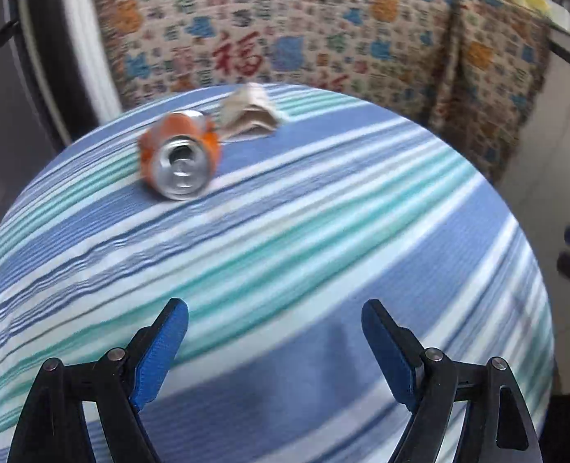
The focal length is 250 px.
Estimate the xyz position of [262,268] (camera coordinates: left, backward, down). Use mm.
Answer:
(14, -162, 23)

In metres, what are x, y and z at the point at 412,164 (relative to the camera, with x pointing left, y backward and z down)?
(-0.138, -0.246, -0.072)

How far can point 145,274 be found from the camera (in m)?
0.155

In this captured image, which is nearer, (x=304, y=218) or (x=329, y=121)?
(x=304, y=218)

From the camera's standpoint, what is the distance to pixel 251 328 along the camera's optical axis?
13.7cm

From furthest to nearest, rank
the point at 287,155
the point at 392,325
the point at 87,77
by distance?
the point at 87,77 > the point at 287,155 > the point at 392,325

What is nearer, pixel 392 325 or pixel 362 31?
pixel 392 325

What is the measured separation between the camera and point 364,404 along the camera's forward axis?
0.360ft

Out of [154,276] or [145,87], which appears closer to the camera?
[154,276]

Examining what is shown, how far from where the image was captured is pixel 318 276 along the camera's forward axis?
0.523 ft

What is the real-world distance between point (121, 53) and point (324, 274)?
0.615 m

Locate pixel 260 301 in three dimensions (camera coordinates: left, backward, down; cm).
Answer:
(1.4, -14.8, 4.1)

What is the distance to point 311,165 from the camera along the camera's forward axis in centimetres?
23.3

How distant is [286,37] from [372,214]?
517mm

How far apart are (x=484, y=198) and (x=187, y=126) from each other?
30.8cm

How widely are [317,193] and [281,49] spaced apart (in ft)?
1.600

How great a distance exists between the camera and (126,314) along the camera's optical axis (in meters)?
0.135

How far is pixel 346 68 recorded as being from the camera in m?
0.565

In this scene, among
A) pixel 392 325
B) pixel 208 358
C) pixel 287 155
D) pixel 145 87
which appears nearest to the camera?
pixel 392 325

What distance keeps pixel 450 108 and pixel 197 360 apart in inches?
36.64

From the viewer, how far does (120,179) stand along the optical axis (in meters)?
0.220

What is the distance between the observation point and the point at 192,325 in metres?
0.136

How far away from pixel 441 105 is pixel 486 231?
2.238ft
